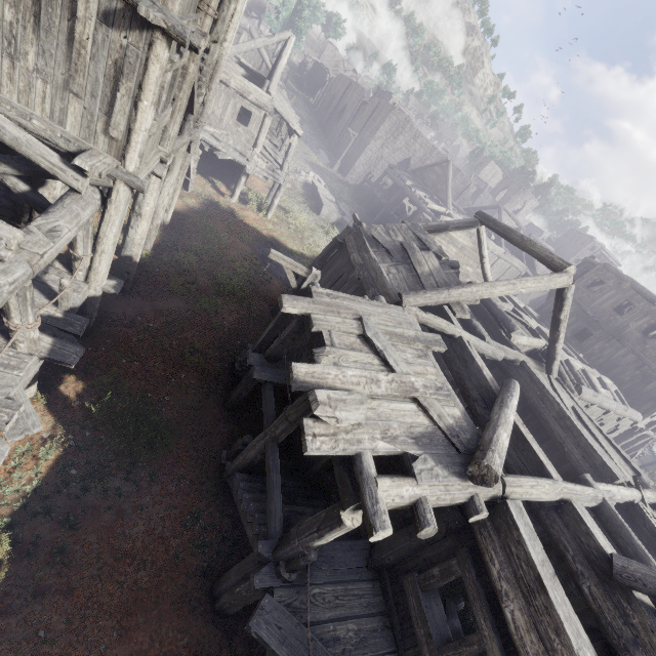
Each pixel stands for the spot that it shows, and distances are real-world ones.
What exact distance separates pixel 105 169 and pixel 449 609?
11.3m

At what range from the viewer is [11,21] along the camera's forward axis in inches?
210

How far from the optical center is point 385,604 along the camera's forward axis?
6.18m

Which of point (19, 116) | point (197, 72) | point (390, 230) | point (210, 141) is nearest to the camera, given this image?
point (19, 116)

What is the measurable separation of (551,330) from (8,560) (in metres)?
14.9

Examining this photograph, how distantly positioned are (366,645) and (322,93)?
7214 cm

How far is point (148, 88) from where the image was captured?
6047mm

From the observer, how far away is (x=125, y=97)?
6.08 m

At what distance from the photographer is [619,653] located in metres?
5.32

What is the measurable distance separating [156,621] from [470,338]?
10081mm

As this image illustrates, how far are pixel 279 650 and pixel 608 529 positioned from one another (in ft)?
23.8

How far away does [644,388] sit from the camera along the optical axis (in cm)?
1920

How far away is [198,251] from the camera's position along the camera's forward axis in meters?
14.4

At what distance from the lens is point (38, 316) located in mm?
6125

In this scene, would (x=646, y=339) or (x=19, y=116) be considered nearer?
(x=19, y=116)

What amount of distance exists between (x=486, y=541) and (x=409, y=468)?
1751 mm

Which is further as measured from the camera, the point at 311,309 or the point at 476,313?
the point at 476,313

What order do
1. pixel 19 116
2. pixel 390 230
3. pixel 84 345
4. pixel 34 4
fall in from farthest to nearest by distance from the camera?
pixel 390 230
pixel 84 345
pixel 19 116
pixel 34 4

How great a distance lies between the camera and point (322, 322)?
6652 mm

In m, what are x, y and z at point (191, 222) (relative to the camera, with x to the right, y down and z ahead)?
(-6.54, -5.02, 15.69)

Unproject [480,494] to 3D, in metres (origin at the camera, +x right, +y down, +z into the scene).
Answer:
(2.41, 2.64, 5.20)

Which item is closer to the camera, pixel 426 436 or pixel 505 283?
pixel 426 436

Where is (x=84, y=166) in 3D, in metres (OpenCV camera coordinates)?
(-4.58, -3.04, 6.18)
